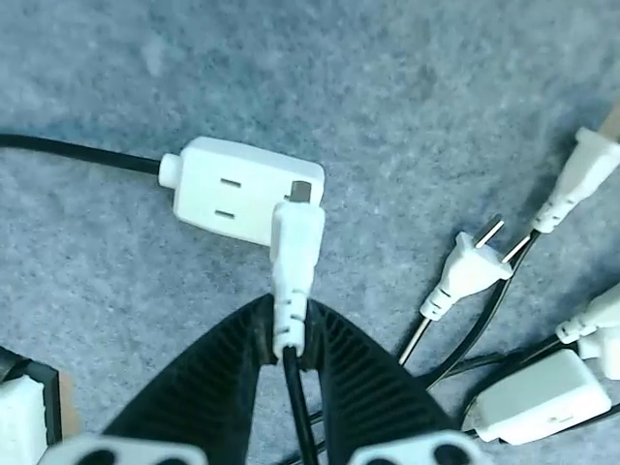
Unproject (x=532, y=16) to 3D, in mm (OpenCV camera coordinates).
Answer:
(68, -69, 139)

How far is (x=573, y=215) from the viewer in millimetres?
168

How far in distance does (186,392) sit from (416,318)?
0.404 feet

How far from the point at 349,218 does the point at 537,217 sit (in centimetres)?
7.0

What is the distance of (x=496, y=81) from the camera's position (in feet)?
0.48

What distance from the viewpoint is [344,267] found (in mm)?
180

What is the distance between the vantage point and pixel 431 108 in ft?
0.50

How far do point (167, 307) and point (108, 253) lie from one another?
0.109 feet

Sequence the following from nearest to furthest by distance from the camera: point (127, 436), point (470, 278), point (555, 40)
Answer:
point (127, 436), point (555, 40), point (470, 278)

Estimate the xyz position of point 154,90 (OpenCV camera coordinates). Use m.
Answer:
(-0.057, -0.049, 0.150)

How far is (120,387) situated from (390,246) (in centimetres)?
14.7

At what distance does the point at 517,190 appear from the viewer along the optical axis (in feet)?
0.54

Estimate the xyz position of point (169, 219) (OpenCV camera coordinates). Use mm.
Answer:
(-59, -5, 172)

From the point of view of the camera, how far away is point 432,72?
147mm

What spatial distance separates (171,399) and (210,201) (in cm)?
7.5

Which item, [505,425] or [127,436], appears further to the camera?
[505,425]

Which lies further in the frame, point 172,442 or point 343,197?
point 343,197

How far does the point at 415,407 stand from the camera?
0.286 feet

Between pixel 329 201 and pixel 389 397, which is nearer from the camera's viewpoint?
pixel 389 397

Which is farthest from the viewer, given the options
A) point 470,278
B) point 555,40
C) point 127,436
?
point 470,278

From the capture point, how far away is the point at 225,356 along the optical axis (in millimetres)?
100

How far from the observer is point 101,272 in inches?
7.21

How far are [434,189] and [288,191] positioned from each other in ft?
0.19
